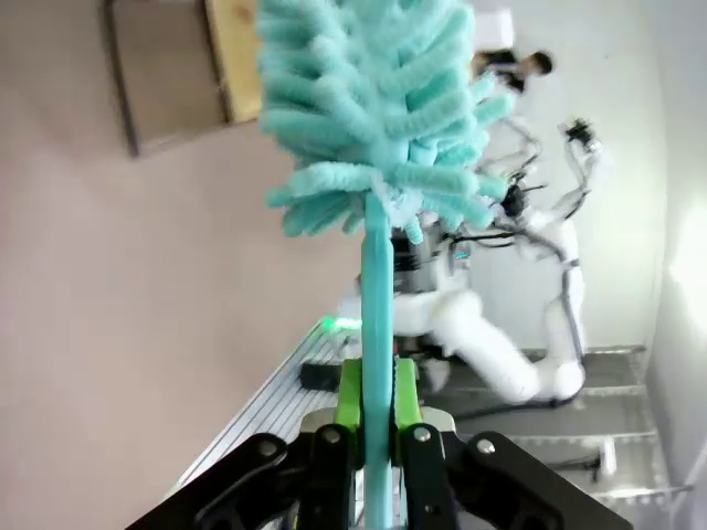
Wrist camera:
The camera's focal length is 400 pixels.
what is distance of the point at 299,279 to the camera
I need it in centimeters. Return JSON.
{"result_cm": 72.6}
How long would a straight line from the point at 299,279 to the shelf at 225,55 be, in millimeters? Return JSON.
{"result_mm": 462}
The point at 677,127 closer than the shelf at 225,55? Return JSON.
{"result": false}
